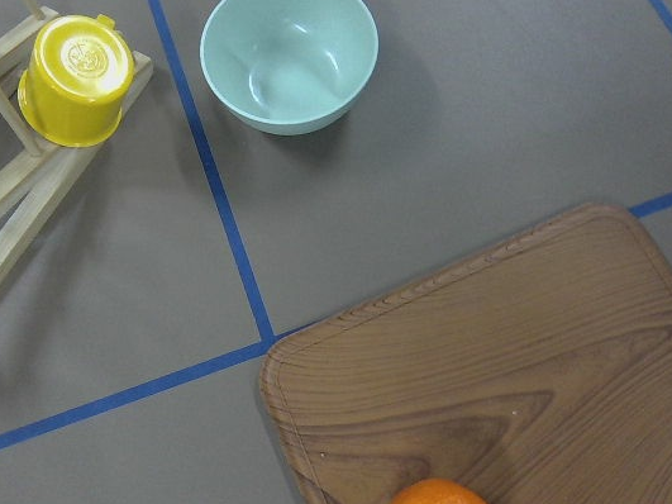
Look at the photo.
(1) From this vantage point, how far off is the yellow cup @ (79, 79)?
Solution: 386 mm
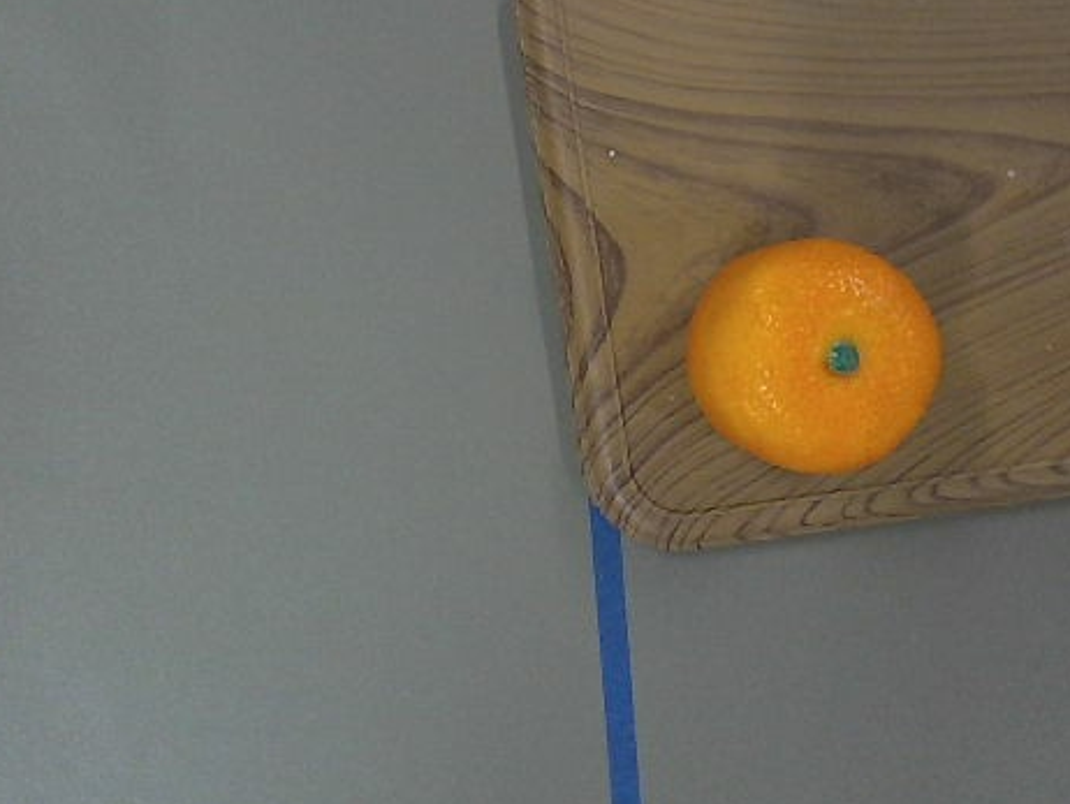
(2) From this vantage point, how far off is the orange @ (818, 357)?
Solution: 308 mm
